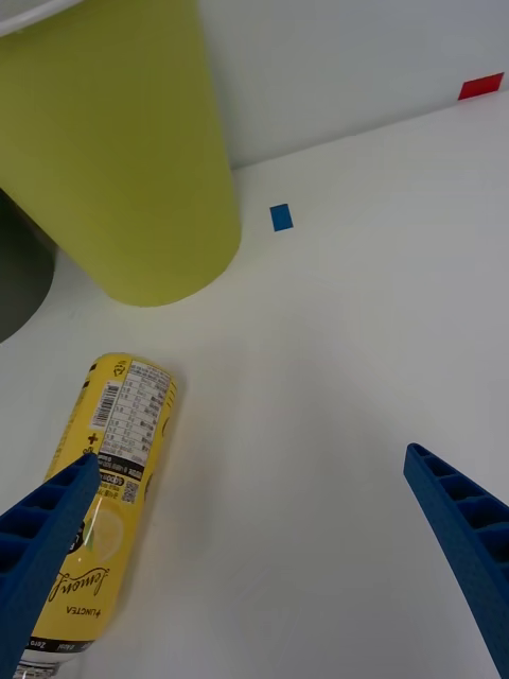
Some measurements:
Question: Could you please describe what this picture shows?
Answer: A yellow lemon drink bottle lies on a white surface near a yellow-green bin and part of a dark container, with blue gripper fingers at the left and right edges.

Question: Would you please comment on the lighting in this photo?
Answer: The lighting is soft and somewhat dim, with gentle shadows.

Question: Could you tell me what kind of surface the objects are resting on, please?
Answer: A plain white surface

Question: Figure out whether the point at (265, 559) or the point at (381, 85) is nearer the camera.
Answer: the point at (265, 559)

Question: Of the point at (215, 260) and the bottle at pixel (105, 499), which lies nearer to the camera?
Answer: the bottle at pixel (105, 499)

